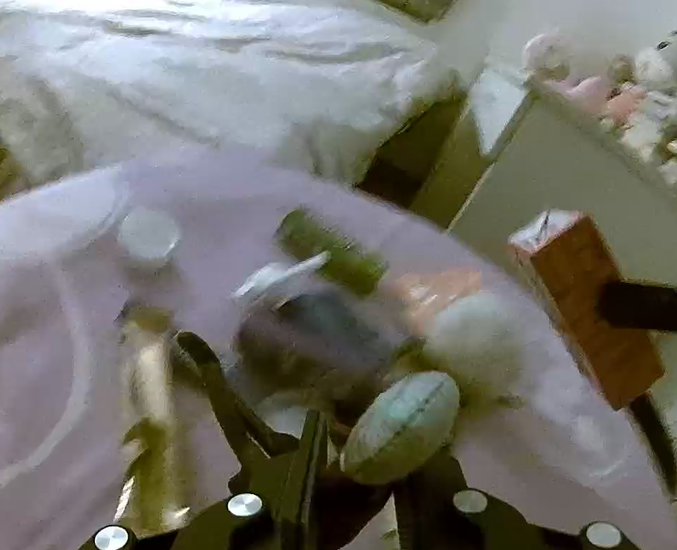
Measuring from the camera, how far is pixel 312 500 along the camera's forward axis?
80mm

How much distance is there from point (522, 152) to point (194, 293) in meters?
0.666

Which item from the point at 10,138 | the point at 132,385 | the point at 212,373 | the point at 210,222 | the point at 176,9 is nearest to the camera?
the point at 212,373

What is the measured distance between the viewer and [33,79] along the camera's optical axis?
17.63 inches

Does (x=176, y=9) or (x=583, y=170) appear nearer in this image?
(x=583, y=170)

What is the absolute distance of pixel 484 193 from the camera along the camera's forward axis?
0.772m

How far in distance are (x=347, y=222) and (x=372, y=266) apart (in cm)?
7.2

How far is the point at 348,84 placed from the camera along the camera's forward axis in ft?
3.660

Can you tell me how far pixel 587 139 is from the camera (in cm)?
65.4

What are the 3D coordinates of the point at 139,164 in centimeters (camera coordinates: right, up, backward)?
(-14.3, 8.1, -28.4)

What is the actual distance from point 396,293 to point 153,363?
0.190 m

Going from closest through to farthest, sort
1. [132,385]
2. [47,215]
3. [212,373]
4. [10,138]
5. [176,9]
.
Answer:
[212,373] → [132,385] → [47,215] → [10,138] → [176,9]

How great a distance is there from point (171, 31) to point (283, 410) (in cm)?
133.3

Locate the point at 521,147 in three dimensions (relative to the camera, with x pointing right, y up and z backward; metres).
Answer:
(0.320, 0.233, -0.704)

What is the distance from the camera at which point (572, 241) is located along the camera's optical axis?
148 millimetres

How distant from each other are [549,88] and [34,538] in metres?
0.807

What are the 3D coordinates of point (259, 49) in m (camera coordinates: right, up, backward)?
(-0.243, 0.689, -1.187)

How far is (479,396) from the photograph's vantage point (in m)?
0.257

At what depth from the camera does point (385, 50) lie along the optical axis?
55.19 inches

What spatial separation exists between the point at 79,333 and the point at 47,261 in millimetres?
49

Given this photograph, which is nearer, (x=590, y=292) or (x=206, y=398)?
(x=590, y=292)

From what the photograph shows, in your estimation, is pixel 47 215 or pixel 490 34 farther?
pixel 490 34

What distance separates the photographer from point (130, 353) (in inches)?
7.31
